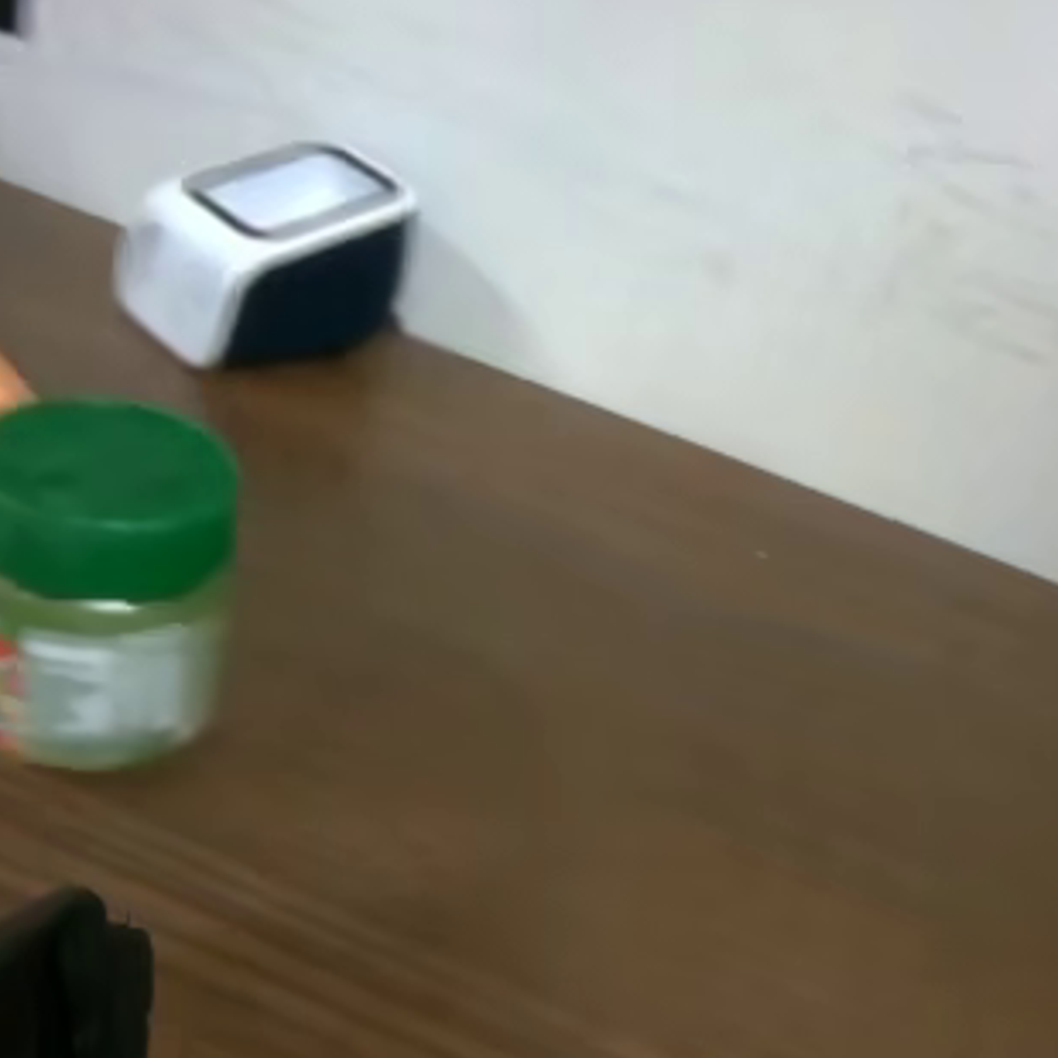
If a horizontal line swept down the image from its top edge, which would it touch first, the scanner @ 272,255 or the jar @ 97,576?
the scanner
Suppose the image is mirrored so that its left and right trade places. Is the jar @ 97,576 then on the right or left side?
right
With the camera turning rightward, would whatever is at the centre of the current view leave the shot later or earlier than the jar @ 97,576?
later
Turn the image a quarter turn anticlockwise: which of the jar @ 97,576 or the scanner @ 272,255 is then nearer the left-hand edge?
the scanner
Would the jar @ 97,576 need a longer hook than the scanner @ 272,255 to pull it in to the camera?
no
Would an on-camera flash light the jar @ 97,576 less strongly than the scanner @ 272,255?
no
